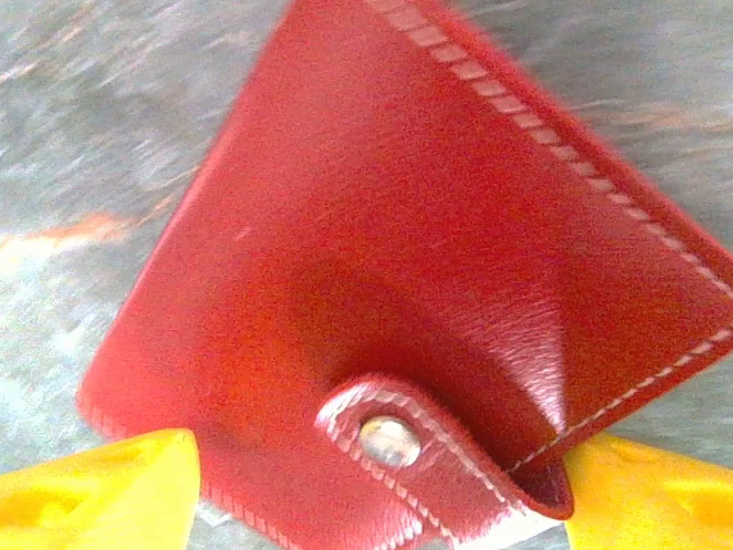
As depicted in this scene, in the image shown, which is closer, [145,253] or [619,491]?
[619,491]

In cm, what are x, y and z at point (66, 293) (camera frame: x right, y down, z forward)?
(-7.1, 0.4, 11.8)

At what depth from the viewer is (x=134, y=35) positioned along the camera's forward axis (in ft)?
0.280

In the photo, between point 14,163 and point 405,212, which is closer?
point 405,212

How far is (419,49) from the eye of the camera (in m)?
0.063

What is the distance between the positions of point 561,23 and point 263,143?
4.5cm

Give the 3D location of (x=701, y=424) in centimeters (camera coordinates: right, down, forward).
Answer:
(5.8, 2.6, 8.6)

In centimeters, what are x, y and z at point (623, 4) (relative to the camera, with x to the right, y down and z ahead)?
(3.4, -3.5, 6.4)

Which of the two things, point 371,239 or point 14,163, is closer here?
point 371,239

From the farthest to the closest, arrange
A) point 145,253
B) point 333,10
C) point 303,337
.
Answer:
point 145,253, point 303,337, point 333,10

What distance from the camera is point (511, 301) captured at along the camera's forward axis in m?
0.073

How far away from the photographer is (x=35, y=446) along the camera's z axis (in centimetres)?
15.1

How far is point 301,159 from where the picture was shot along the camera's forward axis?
7.3 cm

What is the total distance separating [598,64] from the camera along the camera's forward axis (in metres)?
0.067

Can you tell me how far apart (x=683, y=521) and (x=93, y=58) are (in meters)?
0.116

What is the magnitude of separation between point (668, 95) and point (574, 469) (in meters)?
0.061

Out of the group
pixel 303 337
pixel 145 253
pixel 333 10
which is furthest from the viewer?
pixel 145 253

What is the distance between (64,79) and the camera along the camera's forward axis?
0.306 ft

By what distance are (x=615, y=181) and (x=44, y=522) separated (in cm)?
9.3

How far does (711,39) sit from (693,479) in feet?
0.197

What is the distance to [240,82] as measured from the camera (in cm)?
8.4

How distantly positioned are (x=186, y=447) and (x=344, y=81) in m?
0.067

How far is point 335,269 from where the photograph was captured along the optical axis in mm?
78
